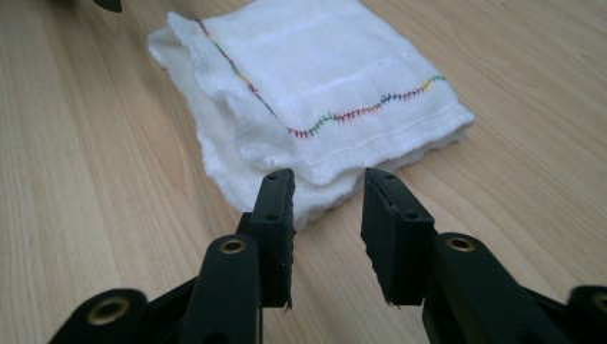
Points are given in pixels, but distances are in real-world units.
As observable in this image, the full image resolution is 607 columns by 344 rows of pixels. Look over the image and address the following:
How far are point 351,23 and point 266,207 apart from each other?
0.484 feet

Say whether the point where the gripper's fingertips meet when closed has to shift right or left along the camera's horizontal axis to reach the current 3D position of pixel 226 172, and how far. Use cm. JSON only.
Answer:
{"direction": "left", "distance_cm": 4.5}

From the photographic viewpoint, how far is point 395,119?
15.7cm

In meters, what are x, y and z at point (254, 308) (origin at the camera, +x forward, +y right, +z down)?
(0.053, -0.008, 0.023)

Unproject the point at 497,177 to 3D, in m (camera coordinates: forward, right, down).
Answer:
(0.171, 0.108, 0.002)

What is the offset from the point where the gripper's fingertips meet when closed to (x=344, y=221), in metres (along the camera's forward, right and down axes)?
(0.042, 0.012, 0.016)

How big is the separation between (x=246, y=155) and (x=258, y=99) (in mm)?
34

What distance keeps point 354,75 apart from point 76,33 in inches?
8.06

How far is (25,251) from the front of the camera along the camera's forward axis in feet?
0.463

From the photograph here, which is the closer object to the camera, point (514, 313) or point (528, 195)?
point (514, 313)

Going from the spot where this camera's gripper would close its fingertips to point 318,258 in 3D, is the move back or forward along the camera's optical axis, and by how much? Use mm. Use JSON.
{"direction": "forward", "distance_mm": 31}

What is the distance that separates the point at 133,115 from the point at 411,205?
172 millimetres

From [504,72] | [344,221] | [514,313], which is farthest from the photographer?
[504,72]

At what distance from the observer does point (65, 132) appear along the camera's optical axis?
0.580ft

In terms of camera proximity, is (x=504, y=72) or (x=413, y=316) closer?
(x=413, y=316)

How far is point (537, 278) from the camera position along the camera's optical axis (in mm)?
143

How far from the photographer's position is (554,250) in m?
0.150

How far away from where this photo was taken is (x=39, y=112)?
183 mm

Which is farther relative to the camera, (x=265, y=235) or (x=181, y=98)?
(x=181, y=98)

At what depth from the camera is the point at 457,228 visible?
154mm

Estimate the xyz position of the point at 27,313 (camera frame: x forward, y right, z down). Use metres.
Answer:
(0.128, -0.114, 0.058)

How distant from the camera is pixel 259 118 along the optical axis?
0.142 meters

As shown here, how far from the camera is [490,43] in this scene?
23.5 centimetres

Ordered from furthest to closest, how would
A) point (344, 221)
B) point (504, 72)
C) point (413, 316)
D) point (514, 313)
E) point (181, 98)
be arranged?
point (504, 72)
point (181, 98)
point (344, 221)
point (413, 316)
point (514, 313)

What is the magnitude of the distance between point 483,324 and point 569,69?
258 mm

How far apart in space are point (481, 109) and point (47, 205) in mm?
252

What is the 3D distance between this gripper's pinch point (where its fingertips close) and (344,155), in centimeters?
4.3
